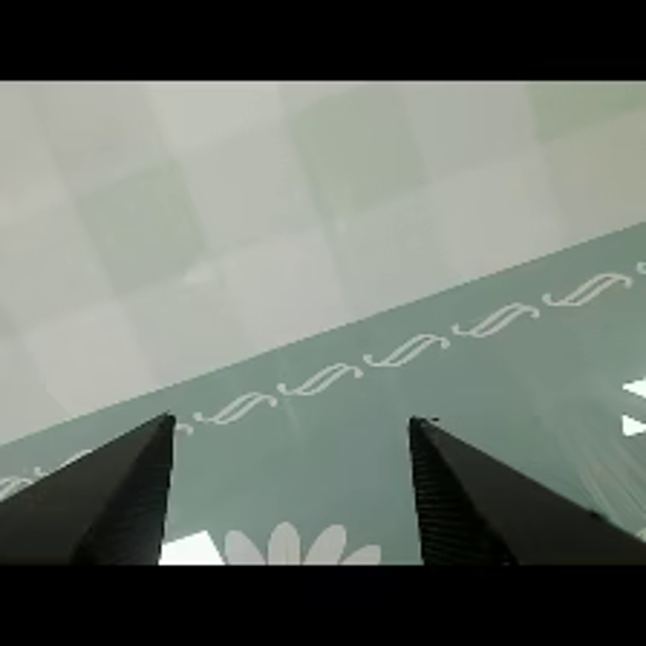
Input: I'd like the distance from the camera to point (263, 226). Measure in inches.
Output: Close to 9.6 in.
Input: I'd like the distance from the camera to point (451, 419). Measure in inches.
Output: Close to 10.8 in.
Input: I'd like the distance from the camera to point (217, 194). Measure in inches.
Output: Close to 9.4 in.
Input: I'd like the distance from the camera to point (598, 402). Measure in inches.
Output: Close to 10.8 in.
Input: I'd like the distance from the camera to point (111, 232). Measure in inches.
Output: Close to 9.6 in.
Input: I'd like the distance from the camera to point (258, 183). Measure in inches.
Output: Close to 9.4 in.
